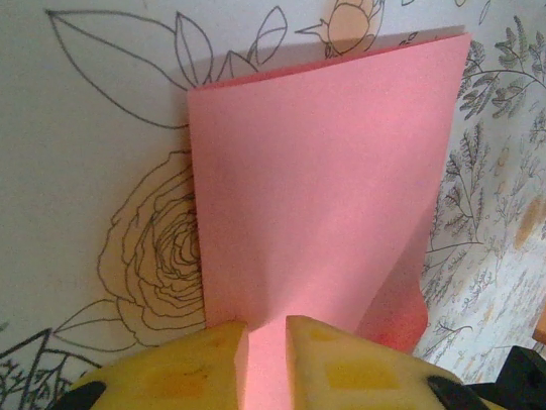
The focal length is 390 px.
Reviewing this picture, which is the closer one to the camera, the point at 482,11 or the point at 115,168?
the point at 115,168

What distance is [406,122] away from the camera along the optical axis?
0.356 feet

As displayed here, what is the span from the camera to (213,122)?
6.6 cm

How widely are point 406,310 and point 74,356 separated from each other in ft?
0.433

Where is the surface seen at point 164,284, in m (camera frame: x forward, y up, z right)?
(0.073, -0.015, -0.020)

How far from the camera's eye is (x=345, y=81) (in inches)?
3.34

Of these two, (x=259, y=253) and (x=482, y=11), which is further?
(x=482, y=11)

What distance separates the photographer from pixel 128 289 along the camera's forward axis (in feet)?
0.221

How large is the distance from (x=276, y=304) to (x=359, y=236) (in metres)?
0.033

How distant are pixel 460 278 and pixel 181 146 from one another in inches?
7.17

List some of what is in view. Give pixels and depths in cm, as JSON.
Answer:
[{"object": "sheet", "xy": [325, 182], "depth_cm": 9.3}]

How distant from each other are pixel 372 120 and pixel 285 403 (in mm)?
87

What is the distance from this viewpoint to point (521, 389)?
0.155 metres

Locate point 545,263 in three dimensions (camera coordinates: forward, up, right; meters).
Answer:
(0.375, -0.054, 0.254)

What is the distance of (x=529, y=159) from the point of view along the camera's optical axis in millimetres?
213

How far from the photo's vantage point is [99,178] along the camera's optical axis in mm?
57

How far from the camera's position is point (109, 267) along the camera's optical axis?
0.063 metres

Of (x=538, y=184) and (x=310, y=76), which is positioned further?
(x=538, y=184)
